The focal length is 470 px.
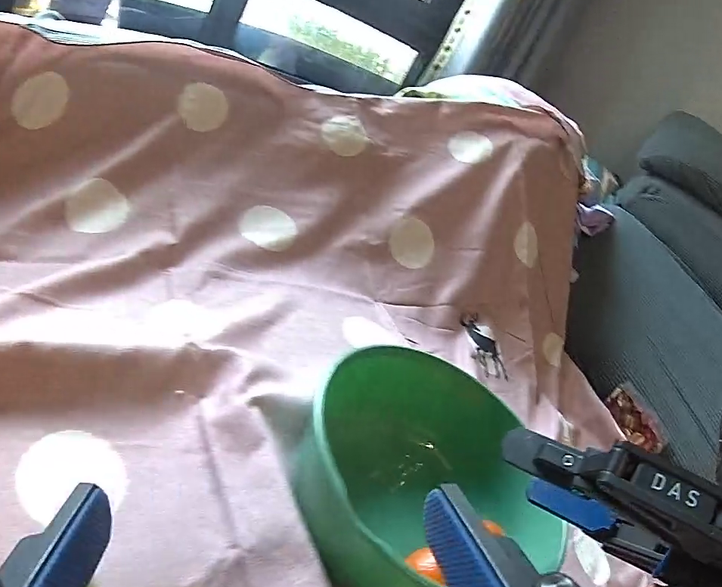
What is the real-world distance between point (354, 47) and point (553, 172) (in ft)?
3.02

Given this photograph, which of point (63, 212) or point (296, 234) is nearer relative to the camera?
point (63, 212)

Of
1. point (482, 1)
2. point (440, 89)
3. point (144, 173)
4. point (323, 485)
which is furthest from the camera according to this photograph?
point (482, 1)

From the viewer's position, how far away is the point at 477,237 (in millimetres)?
647

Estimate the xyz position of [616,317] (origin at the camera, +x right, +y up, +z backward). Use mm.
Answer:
(460, -24, -741)

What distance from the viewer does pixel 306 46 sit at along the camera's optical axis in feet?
4.17

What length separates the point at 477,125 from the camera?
0.69 m

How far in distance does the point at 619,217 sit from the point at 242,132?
2.552 feet

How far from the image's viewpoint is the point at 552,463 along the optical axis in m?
0.19

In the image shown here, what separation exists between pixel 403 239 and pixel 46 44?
514mm

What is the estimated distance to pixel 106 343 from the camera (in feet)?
0.91

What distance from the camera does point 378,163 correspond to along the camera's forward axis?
0.64 meters

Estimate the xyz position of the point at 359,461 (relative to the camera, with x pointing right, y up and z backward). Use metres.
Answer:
(0.001, -0.127, -0.337)

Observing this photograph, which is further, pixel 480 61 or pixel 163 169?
pixel 480 61

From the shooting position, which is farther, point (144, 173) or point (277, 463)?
point (144, 173)

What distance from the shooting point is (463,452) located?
0.37 meters

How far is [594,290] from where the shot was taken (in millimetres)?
784

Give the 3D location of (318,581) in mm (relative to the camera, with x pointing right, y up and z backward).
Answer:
(-17, -149, -209)

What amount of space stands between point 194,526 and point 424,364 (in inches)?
8.34

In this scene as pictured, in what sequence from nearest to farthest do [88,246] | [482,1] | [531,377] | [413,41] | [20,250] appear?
[20,250] < [88,246] < [531,377] < [482,1] < [413,41]

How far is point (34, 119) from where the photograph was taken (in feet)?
1.32

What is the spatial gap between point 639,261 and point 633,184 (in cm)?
29.9

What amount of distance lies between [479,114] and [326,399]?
57.7 centimetres
